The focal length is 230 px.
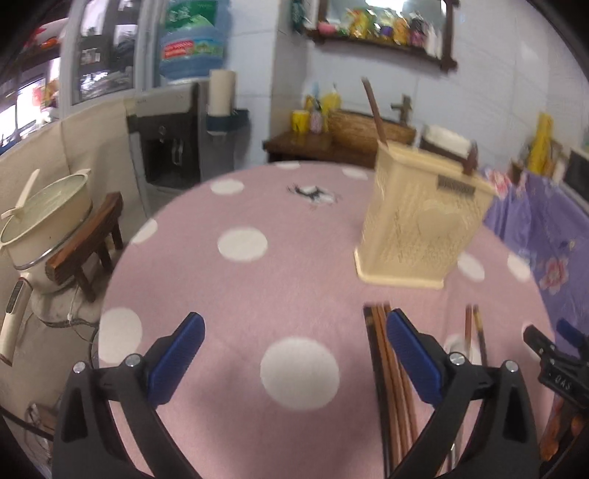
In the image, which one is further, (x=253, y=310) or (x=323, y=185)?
(x=323, y=185)

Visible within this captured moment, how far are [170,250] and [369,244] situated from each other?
262mm

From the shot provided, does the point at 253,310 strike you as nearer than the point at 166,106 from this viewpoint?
Yes

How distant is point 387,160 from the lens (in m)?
0.195

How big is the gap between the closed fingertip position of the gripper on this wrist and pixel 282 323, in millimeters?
96

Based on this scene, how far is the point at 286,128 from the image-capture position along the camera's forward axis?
3.249 ft

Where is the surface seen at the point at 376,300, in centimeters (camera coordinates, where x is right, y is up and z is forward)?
(9.5, -6.1, 24.8)

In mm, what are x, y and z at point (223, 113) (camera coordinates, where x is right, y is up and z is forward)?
(-243, 451, 634)

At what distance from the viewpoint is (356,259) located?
0.969 feet

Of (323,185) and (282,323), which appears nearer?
(282,323)

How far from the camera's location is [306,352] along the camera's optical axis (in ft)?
0.634

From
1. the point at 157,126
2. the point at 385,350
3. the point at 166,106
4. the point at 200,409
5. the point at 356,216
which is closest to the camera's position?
the point at 200,409

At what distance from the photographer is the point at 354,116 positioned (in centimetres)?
68.5

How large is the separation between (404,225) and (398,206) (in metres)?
0.025

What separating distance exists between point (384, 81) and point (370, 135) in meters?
0.516

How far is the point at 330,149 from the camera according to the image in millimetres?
774

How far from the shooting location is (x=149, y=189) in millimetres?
828

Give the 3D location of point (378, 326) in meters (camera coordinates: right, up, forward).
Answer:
(0.087, -0.082, 0.215)

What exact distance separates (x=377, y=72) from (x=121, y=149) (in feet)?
4.074

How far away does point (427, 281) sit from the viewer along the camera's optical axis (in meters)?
0.265

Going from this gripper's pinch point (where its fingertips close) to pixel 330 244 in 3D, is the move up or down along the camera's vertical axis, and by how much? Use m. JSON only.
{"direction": "up", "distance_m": 0.040}

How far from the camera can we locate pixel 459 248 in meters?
0.226

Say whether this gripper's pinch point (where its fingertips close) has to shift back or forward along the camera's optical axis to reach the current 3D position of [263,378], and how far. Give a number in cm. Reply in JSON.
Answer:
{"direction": "forward", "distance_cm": 3.9}

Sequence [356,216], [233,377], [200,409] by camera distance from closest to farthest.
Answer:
[200,409]
[233,377]
[356,216]

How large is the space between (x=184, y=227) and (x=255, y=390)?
26.7 cm

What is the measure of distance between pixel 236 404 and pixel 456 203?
0.279 metres

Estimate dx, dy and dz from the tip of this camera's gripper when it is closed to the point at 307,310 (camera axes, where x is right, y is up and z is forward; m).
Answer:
(0.013, -0.030, 0.101)
